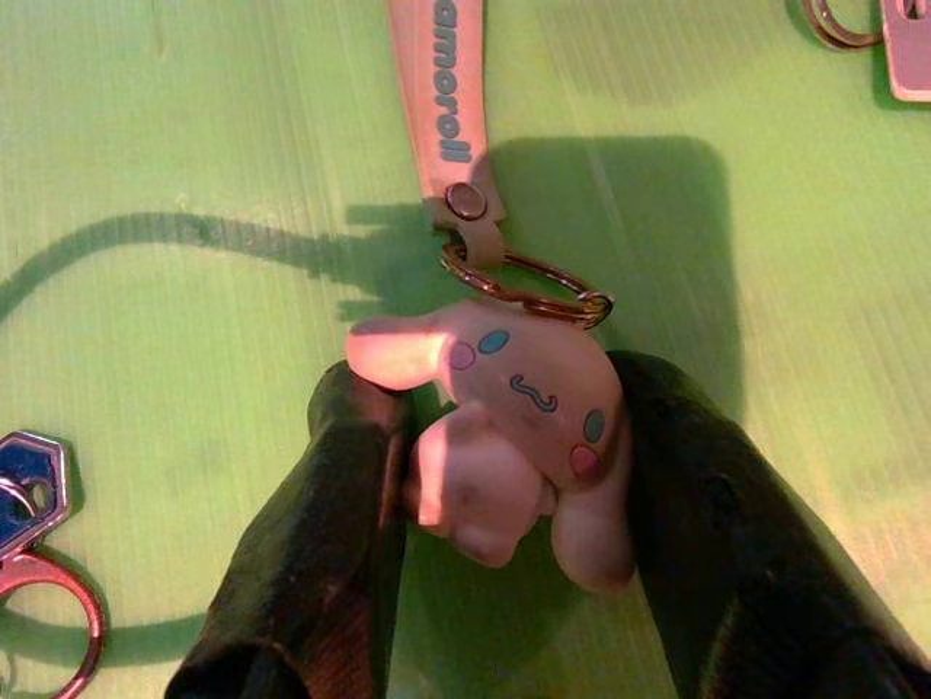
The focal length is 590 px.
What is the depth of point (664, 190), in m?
0.112
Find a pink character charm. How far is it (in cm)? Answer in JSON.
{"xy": [534, 443], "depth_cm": 8.0}
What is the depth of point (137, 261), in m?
0.114
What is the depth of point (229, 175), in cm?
11.7
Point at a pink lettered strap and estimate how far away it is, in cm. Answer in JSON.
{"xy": [438, 32], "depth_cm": 11.1}
